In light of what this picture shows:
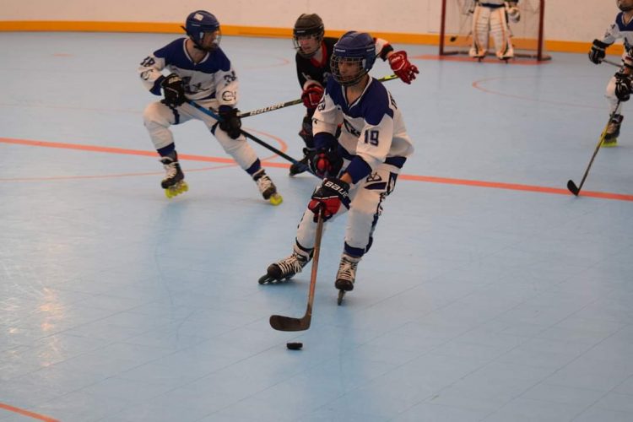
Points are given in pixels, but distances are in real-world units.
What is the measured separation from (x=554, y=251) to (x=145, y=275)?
2529 mm

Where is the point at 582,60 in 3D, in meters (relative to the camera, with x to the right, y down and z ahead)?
(4.46, -2.52, 29.81)

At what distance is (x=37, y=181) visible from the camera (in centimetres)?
1359

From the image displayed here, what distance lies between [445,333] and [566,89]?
618 inches

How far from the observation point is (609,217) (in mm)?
12112

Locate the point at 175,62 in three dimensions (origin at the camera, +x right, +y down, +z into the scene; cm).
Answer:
(-100, -106, 1272)

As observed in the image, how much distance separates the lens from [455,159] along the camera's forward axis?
51.3 ft

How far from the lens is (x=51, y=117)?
18.8 metres

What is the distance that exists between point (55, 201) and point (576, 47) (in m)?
20.5

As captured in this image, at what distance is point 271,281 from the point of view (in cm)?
955

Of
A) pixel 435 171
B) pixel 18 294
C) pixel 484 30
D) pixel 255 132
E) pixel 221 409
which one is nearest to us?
pixel 221 409

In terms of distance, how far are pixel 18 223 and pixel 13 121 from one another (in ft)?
23.1

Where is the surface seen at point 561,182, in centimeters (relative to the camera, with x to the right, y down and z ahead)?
(193, -22, 1403)

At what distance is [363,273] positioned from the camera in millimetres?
9980

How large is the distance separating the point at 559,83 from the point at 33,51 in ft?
32.7

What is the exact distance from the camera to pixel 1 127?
698 inches

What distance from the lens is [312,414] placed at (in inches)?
260

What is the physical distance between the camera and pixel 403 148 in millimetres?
9319

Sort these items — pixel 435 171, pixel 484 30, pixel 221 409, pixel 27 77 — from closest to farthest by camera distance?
pixel 221 409, pixel 435 171, pixel 27 77, pixel 484 30

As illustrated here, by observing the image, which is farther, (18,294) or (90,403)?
(18,294)

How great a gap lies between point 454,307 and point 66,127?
9702 mm

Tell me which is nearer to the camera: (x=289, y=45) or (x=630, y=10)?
(x=630, y=10)

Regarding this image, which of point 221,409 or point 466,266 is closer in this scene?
point 221,409
